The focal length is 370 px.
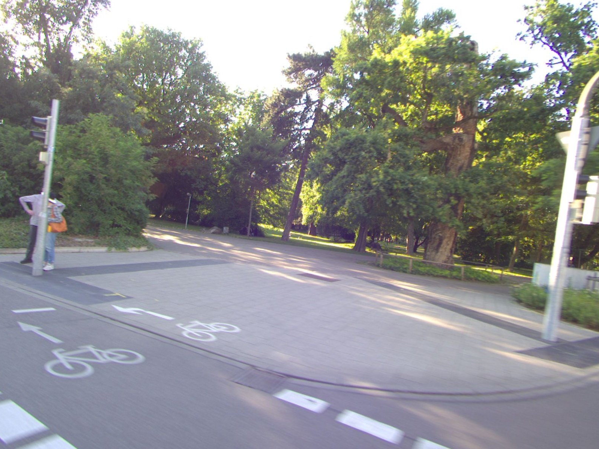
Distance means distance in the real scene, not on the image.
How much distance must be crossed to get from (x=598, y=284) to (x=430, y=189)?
6.89 meters

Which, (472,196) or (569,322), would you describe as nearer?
(569,322)

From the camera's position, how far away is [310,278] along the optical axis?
38.0 ft

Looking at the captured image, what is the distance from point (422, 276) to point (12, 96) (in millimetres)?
19718

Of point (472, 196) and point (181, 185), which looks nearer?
point (472, 196)

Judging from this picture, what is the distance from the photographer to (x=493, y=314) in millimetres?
9343

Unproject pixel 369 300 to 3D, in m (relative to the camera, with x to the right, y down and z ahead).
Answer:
(1.72, 1.79, 9.05)

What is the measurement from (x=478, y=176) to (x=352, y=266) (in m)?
7.98

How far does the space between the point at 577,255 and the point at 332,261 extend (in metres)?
36.5

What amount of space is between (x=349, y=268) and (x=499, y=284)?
9.09 m

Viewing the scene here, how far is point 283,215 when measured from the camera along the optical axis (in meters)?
50.2

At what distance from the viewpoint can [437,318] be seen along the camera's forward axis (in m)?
7.93

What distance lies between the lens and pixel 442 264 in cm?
1867

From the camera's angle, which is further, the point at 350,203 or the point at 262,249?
the point at 262,249

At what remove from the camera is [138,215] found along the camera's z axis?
544 inches

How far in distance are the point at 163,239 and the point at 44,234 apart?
12.5 meters

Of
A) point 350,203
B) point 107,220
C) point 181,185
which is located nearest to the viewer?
point 107,220

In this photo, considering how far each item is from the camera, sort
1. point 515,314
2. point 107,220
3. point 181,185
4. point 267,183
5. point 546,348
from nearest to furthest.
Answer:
point 546,348 < point 515,314 < point 107,220 < point 267,183 < point 181,185

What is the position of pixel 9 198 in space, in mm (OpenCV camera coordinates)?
(-8730, -760, 11014)

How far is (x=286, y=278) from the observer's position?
11006 millimetres

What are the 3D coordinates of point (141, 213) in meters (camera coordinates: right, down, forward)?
(-6.01, -0.41, 13.97)

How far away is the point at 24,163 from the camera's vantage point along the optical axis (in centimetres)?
1142

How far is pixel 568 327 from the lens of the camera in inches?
351
